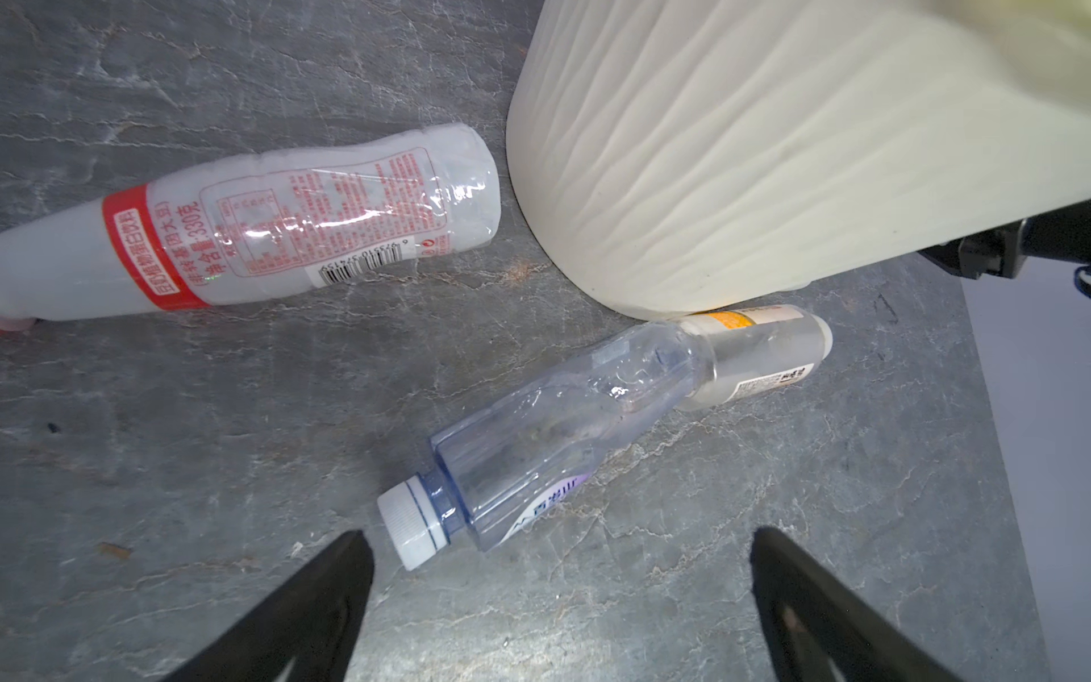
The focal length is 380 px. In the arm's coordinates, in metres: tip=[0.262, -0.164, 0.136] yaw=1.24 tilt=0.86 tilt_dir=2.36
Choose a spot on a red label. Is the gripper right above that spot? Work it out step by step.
Red label: at (153, 250)
Where the gripper would land: (470, 518)
Error right in the picture ≈ -0.118 m
Error up in the picture ≈ 0.090 m
Picture right, in the arm's axes = (cos(yaw), sin(yaw)) = (cos(1.24), sin(1.24)) = (0.325, 0.946)
Picture up, in the arm's axes = (-sin(yaw), cos(yaw)) = (-0.946, 0.325)
Move = error right × picture right + error up × picture up = -0.118 × (0.325, 0.946) + 0.090 × (-0.946, 0.325) = (-0.123, -0.082) m
New position = tip + move = (0.262, -0.164) + (-0.123, -0.082) = (0.139, -0.246) m
Distance to move = √((-0.123)² + (-0.082)²) = 0.148 m
Lined up (within 0.02 m)? 0.148 ≥ 0.02, so no
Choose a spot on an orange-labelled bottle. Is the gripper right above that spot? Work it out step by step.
Orange-labelled bottle: at (762, 366)
Where the gripper would land: (470, 518)
Error right in the picture ≈ 0.184 m
Error up in the picture ≈ 0.073 m
Picture right, in the arm's axes = (cos(yaw), sin(yaw)) = (cos(1.24), sin(1.24)) = (0.325, 0.946)
Picture up, in the arm's axes = (-sin(yaw), cos(yaw)) = (-0.946, 0.325)
Move = error right × picture right + error up × picture up = 0.184 × (0.325, 0.946) + 0.073 × (-0.946, 0.325) = (-0.009, 0.198) m
New position = tip + move = (0.262, -0.164) + (-0.009, 0.198) = (0.253, 0.034) m
Distance to move = √((-0.009)² + 0.198²) = 0.198 m
Lined up (within 0.02 m)? 0.198 ≥ 0.02, so no
